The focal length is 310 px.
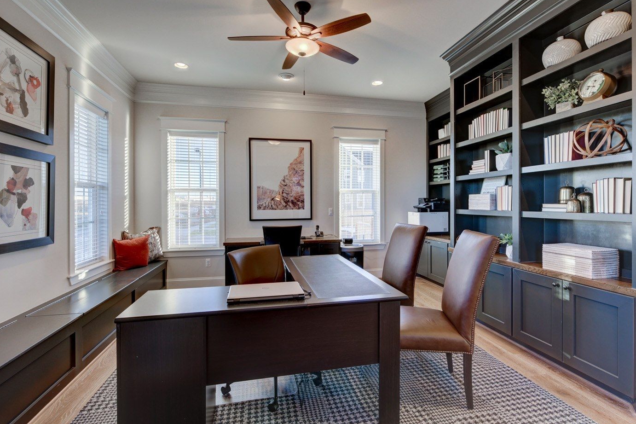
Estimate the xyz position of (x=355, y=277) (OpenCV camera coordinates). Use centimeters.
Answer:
(25, 42, 202)

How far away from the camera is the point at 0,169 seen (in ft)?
6.84

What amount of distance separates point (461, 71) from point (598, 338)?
8.87 feet

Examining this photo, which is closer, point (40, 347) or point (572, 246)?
point (40, 347)

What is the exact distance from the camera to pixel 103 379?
2299 millimetres

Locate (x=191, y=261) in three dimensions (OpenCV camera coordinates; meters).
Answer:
(-1.82, 0.72, 4.57)

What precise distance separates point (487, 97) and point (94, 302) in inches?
156

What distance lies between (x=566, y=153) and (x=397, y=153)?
2955 millimetres

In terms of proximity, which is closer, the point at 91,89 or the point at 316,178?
the point at 91,89

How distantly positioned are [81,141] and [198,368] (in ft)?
9.15

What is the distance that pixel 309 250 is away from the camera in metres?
4.49

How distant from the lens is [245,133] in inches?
185

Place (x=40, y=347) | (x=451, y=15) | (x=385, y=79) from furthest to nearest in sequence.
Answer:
(x=385, y=79), (x=451, y=15), (x=40, y=347)

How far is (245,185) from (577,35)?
3997mm

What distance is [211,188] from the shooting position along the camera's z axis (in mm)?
4629

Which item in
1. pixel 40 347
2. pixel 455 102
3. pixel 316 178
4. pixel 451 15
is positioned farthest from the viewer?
pixel 316 178

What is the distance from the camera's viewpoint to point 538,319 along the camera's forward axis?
2423 mm

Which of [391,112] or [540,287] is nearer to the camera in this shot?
[540,287]

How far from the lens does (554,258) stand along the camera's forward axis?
7.70 ft

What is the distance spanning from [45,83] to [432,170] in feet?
16.2

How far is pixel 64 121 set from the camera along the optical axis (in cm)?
276

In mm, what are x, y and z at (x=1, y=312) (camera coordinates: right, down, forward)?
(-2084, 663, 2103)

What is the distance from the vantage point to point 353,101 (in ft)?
16.4
